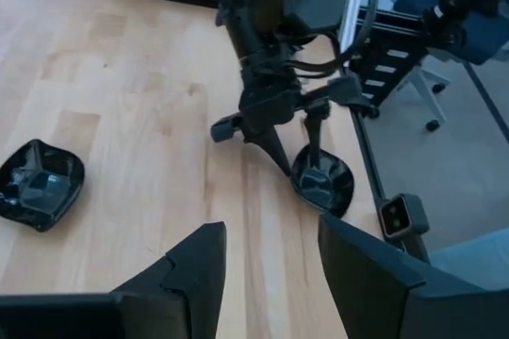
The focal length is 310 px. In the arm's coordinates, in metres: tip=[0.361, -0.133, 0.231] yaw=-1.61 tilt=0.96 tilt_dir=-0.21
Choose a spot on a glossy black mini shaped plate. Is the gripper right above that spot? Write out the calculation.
Glossy black mini shaped plate: pixel (36, 185)
Spot straight below the gripper: (196, 320)
Gap right in the image ≈ -0.177 m
Gap up in the image ≈ 0.117 m
Image right, in the arm's axes = (cos(yaw), sin(yaw)) = (cos(-1.61), sin(-1.61)) = (-0.039, -0.999)
Image up, in the arm's axes = (-sin(yaw), cos(yaw)) = (0.999, -0.039)
Move = gap right * image right + gap up * image up = -0.177 * (-0.039, -0.999) + 0.117 * (0.999, -0.039) = (0.124, 0.172) m
Target = tip + move = (0.361, -0.133) + (0.124, 0.172) = (0.485, 0.039) m
Length of the move = sqrt(0.124^2 + 0.172^2) = 0.212 m
Lined up (within 0.02 m)? 0.212 >= 0.02, so no
